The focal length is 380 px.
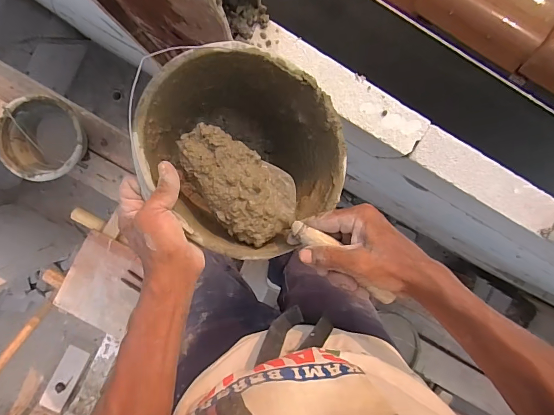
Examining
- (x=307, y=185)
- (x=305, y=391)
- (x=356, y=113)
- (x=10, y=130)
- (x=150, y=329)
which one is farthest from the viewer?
(x=10, y=130)

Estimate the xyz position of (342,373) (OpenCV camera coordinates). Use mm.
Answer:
(58, 149, 349)

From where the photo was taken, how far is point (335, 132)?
0.474 meters

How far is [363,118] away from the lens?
0.673 metres

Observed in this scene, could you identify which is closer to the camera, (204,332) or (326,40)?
(204,332)

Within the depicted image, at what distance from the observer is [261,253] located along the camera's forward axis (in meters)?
0.454

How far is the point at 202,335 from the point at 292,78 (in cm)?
38.5

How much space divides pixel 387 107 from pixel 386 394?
49.1 cm

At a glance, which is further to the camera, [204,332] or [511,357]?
[204,332]

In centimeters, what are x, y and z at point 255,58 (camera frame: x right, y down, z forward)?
(-2.6, -17.4, 43.6)

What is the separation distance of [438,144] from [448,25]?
1.279 ft

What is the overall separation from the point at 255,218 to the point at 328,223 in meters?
0.083

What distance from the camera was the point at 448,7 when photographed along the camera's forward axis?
857 millimetres

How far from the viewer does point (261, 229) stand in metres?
0.444

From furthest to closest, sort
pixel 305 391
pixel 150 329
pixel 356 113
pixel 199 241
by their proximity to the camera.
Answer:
pixel 356 113
pixel 199 241
pixel 150 329
pixel 305 391

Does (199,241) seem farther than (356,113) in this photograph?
No

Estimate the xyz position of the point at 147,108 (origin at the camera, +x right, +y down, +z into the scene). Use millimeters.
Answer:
(-143, -110, 410)

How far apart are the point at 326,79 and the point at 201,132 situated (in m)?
0.326

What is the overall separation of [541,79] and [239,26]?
27.28 inches

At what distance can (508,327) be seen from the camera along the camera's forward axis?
0.356m

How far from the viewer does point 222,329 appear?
22.26 inches

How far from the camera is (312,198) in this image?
50.7cm

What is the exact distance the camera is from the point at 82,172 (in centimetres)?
131.2
